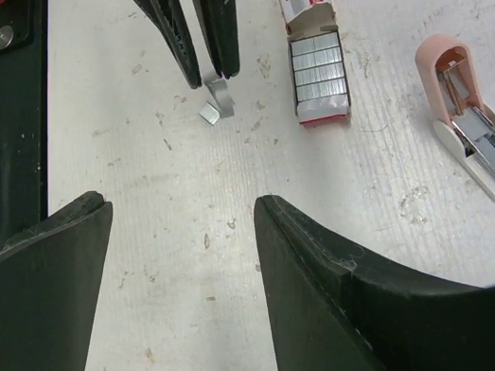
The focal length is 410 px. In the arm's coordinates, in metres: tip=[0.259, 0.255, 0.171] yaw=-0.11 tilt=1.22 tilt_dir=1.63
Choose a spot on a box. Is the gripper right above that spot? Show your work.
Box: at (309, 16)
Spot straight below the gripper: (279, 244)
Offset right in the picture: about 0.039 m
Offset up in the picture: about 0.164 m
Picture right, in the arm's axes = (cos(yaw), sin(yaw)) = (cos(-0.11), sin(-0.11)) = (0.994, -0.110)
Picture up, in the arm's axes = (-sin(yaw), cos(yaw)) = (0.110, 0.994)
Move = offset right * picture right + offset up * picture up = 0.039 * (0.994, -0.110) + 0.164 * (0.110, 0.994) = (0.057, 0.159) m
Goal = tip + move = (0.259, 0.255) + (0.057, 0.159) = (0.316, 0.414) m
Length of the move = sqrt(0.057^2 + 0.159^2) = 0.169 m
Lined up (within 0.02 m)? 0.169 >= 0.02, so no
